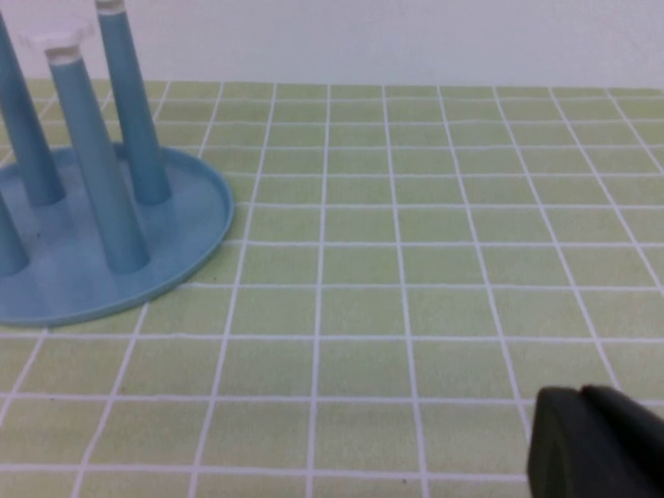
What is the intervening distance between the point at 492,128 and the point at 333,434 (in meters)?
0.320

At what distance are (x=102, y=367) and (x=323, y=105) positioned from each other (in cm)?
31.6

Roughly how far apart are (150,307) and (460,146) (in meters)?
0.271

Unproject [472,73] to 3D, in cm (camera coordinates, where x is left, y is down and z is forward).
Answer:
(-13.3, -16.6, 56.7)

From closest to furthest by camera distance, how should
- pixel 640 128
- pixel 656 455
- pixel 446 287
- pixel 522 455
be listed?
pixel 656 455 → pixel 522 455 → pixel 446 287 → pixel 640 128

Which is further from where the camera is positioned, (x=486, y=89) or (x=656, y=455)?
(x=486, y=89)

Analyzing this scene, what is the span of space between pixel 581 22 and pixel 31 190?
45.3cm

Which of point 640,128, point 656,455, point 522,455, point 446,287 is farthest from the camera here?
point 640,128

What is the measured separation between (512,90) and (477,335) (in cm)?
30.5

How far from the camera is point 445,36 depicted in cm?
54.8

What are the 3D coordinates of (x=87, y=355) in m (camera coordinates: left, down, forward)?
(0.122, 0.051, 0.327)

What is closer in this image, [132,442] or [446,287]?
[132,442]

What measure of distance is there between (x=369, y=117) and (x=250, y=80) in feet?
0.420

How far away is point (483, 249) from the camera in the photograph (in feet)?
1.292

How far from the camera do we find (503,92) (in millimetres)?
559

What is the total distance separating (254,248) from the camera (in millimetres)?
395

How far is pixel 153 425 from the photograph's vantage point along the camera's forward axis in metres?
0.294

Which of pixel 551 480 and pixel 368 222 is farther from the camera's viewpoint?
pixel 368 222

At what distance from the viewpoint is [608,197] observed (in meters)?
0.436

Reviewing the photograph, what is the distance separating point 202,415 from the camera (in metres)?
0.298

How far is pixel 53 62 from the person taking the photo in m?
0.293

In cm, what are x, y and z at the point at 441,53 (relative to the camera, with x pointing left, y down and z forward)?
(-10.4, -18.1, 55.8)

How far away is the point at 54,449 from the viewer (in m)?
0.284
